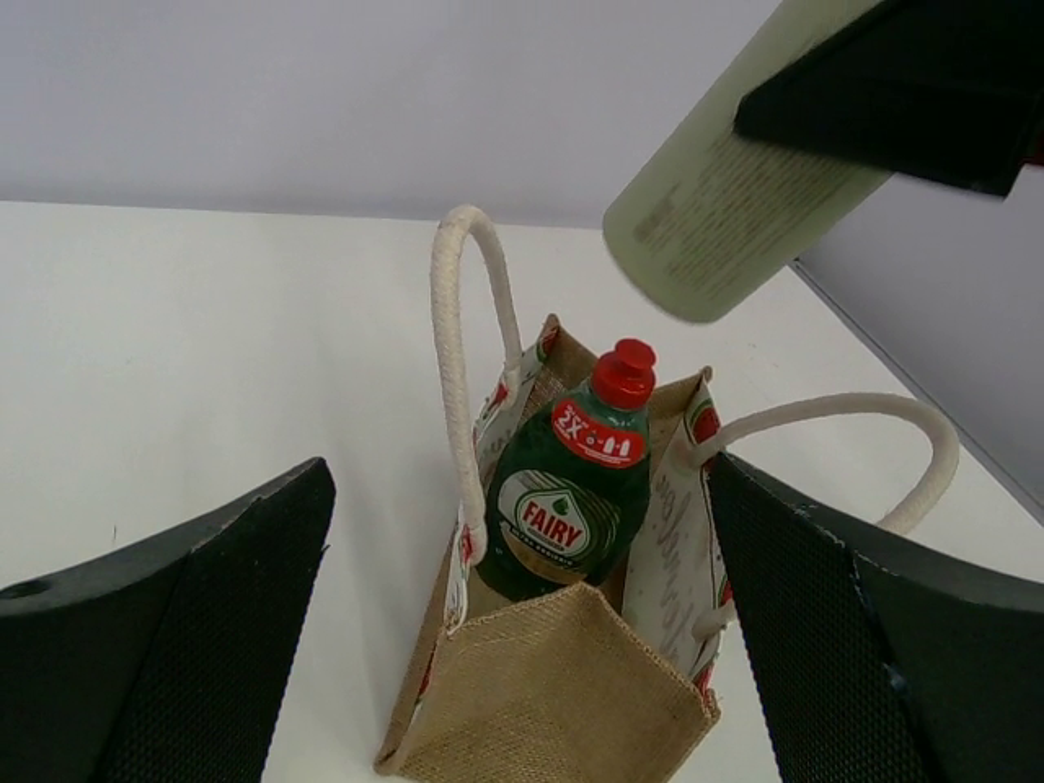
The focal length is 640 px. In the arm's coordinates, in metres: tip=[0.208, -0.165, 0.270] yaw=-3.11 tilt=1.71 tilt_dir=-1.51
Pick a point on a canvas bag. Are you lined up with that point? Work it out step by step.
Canvas bag: pixel (548, 689)
Spot straight below the gripper: below the image
Gap right in the image ≈ 0.052 m
Gap up in the image ≈ 0.021 m
Image right, in the arm's axes = (cos(yaw), sin(yaw)) = (cos(-3.11), sin(-3.11)) = (-1.000, -0.032)
Image up, in the arm's axes = (-sin(yaw), cos(yaw)) = (0.032, -1.000)
Move = gap right × image right + gap up × image up = 0.052 × (-1.000, -0.032) + 0.021 × (0.032, -1.000) = (-0.051, -0.023) m
New position = tip + move = (0.208, -0.165) + (-0.051, -0.023) = (0.157, -0.188) m
Distance to move = √((-0.051)² + (-0.023)²) = 0.056 m
Lined up (within 0.02 m)? 0.056 ≥ 0.02, so no
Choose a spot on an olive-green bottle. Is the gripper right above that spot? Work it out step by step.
Olive-green bottle: pixel (566, 498)
Spot straight below the gripper: below the image
Gap right in the image ≈ 0.061 m
Gap up in the image ≈ 0.117 m
Image right, in the arm's axes = (cos(yaw), sin(yaw)) = (cos(-3.11), sin(-3.11)) = (-1.000, -0.032)
Image up, in the arm's axes = (-sin(yaw), cos(yaw)) = (0.032, -1.000)
Move = gap right × image right + gap up × image up = 0.061 × (-1.000, -0.032) + 0.117 × (0.032, -1.000) = (-0.057, -0.119) m
New position = tip + move = (0.208, -0.165) + (-0.057, -0.119) = (0.151, -0.284) m
Distance to move = √((-0.057)² + (-0.119)²) = 0.132 m
Lined up (within 0.02 m)? 0.132 ≥ 0.02, so no
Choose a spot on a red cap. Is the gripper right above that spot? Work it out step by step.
Red cap: pixel (622, 379)
Spot straight below the gripper: below the image
Gap right in the image ≈ 0.067 m
Gap up in the image ≈ 0.133 m
Image right, in the arm's axes = (cos(yaw), sin(yaw)) = (cos(-3.11), sin(-3.11)) = (-1.000, -0.032)
Image up, in the arm's axes = (-sin(yaw), cos(yaw)) = (0.032, -1.000)
Move = gap right × image right + gap up × image up = 0.067 × (-1.000, -0.032) + 0.133 × (0.032, -1.000) = (-0.063, -0.135) m
New position = tip + move = (0.208, -0.165) + (-0.063, -0.135) = (0.145, -0.300) m
Distance to move = √((-0.063)² + (-0.135)²) = 0.149 m
Lined up (within 0.02 m)? 0.149 ≥ 0.02, so no
